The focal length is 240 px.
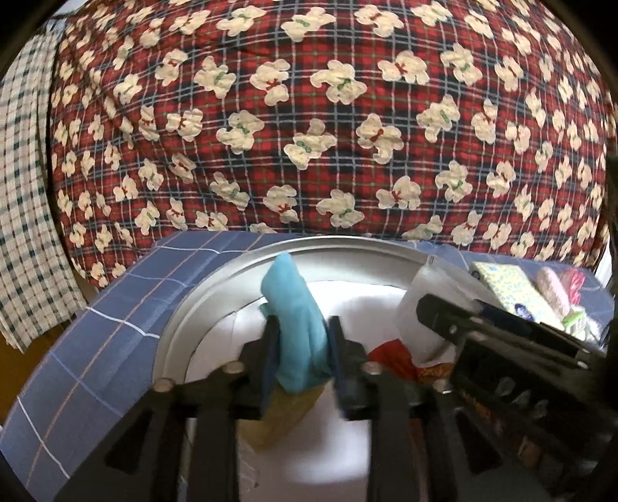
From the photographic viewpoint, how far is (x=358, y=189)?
1.131ft

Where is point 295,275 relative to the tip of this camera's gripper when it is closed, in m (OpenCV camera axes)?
(-0.003, -0.029, -0.007)

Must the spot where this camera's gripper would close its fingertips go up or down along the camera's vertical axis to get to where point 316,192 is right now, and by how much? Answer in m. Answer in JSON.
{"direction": "up", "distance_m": 0.148}

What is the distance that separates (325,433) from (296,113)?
36.5cm

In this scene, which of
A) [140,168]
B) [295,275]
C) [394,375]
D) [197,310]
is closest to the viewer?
[394,375]

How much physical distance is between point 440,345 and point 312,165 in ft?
0.965

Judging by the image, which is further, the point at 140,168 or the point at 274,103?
the point at 140,168

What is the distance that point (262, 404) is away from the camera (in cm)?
6.5

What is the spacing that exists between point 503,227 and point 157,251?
669 millimetres

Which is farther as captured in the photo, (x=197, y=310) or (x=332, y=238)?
(x=332, y=238)

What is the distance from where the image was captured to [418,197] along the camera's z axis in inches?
13.29

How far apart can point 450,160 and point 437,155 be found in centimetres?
2.7

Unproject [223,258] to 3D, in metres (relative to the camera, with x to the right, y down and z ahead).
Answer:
(-0.118, -0.009, 0.340)

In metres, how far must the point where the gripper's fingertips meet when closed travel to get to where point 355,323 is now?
0.110

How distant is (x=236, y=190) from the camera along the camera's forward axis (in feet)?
1.247

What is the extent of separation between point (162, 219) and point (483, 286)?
571mm

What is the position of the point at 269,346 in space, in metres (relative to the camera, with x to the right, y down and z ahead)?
(-0.014, 0.034, 0.093)

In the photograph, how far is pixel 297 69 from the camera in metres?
0.250

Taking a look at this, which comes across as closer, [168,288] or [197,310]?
[197,310]

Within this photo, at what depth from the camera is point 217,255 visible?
0.346 meters

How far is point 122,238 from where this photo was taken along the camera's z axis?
0.475 m

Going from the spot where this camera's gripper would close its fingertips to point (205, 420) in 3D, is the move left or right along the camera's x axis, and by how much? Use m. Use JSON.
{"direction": "left", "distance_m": 0.026}

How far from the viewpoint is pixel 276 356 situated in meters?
0.100

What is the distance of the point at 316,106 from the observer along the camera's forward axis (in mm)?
277

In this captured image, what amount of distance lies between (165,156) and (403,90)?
16.38 inches

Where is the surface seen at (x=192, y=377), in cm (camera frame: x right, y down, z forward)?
(-8.5, 8.8, 15.5)

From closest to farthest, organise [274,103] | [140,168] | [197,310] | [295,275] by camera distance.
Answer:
[295,275] → [197,310] → [274,103] → [140,168]
